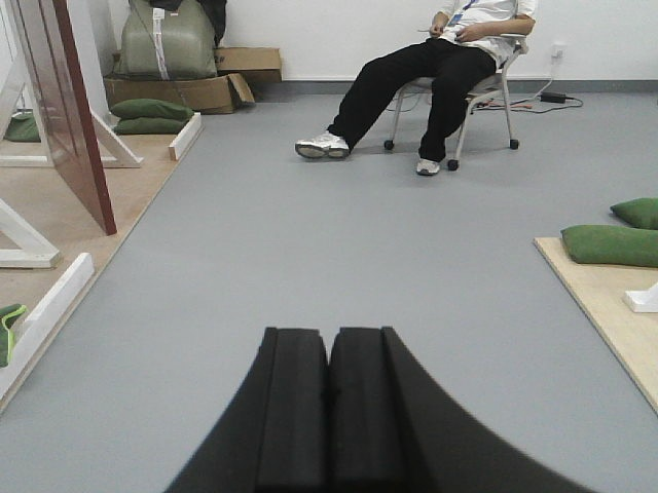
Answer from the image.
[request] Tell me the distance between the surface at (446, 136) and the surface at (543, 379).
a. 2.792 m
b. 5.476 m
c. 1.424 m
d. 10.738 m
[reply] c.
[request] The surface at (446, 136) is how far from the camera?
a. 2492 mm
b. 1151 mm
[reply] a.
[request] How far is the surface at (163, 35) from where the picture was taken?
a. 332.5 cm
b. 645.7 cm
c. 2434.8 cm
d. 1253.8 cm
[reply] a.
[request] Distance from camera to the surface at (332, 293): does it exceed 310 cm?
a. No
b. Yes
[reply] a.
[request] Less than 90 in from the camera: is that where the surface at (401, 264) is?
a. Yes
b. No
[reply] a.
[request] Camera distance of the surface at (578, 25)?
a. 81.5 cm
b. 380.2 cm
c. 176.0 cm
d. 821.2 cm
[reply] b.
